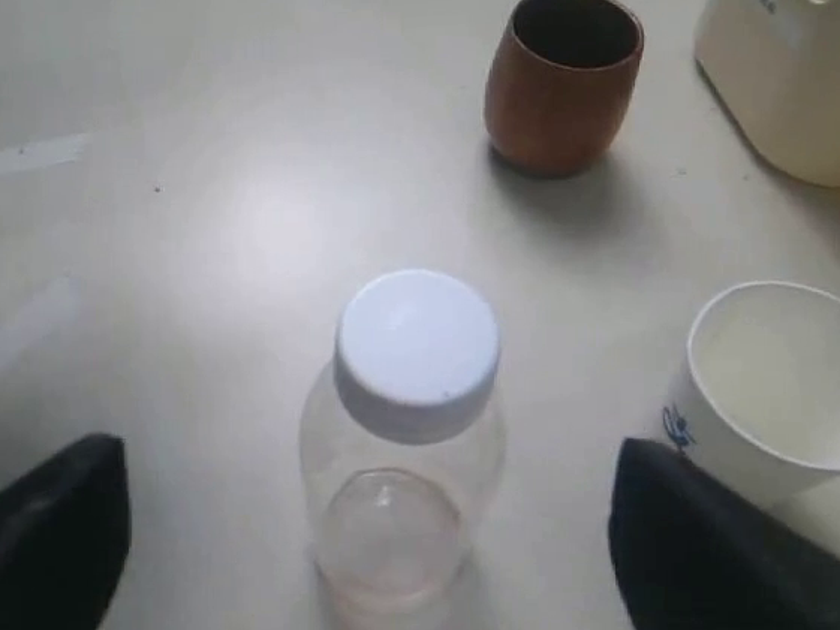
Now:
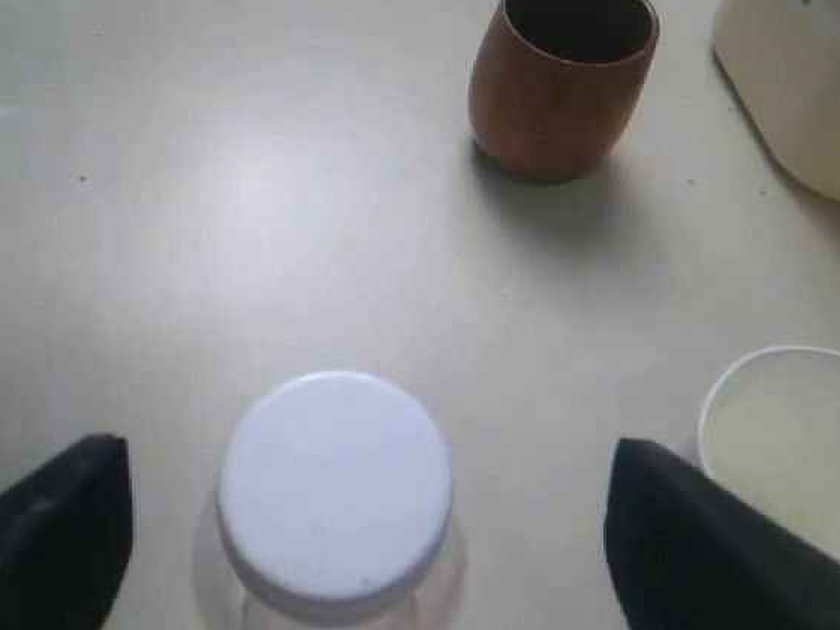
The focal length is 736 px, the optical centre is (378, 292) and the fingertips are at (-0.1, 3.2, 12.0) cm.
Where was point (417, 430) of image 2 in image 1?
[473, 309]
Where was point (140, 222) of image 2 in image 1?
[205, 224]
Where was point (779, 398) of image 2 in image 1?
[759, 330]
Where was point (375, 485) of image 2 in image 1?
[444, 344]
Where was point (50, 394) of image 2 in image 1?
[138, 371]
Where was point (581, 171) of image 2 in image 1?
[585, 165]
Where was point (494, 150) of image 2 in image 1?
[509, 151]
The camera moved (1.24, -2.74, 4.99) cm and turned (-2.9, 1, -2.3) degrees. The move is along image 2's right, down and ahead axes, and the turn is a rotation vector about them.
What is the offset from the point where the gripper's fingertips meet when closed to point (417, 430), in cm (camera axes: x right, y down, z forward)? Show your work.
Match in image 1: (473, 309)
Lens distortion: small
Corrected for the turn = (473, 309) rotated by (2.9, -1, 2.3) degrees = (460, 275)
Shift in y = 275 - 430 = -155 px
Pixels from centre = 275 - 292 = -17 px
Depth = (focal length · move down - pixels from centre · move ahead) / shift = (736 · (-2.74) - (-17) · 4.99) / (-155) = (-2016.64 - (-84.83)) / (-155) = -1931.81 / (-155) = 12.5 cm
Right of the camera = (x - centre x) · depth / focal length = (417 - 378) · 12.5 / 736 = 0.7 cm
Down from the camera = (y - centre y) · depth / focal length = (430 - 292) · 12.5 / 736 = 2.3 cm
From the fingertips = (right, down, depth) - fingertips = (0.7, 2.3, 12.5) - (-0.1, 3.2, 12.0) = (0.8, -0.9, 0.5) cm
Is that point where the fingertips would close? maybe
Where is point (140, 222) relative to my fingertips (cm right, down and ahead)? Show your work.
Match in image 1: (205, 224)
Lens distortion: small
Corrected for the turn = (205, 224) rotated by (2.9, -1, 2.3) degrees = (194, 179)
Shift in x = 194 - 140 = 54 px
Pixels from centre = 194 - 378 = -184 px
Depth = (focal length · move right - pixels from centre · move ahead) / shift = (736 · 1.24 - (-184) · 4.99) / 54 = (912.64 - (-918.16)) / 54 = 1830.8 / 54 = 33.9 cm
Right of the camera = (x - centre x) · depth / focal length = (140 - 378) · 33.9 / 736 = -11.0 cm
Down from the camera = (y - centre y) · depth / focal length = (222 - 292) · 33.9 / 736 = -3.2 cm
From the fingertips = (right, down, depth) - fingertips = (-11.0, -3.2, 33.9) - (-0.1, 3.2, 12.0) = (-10.9, -6.4, 21.9) cm
Is that point where the fingertips would close? no
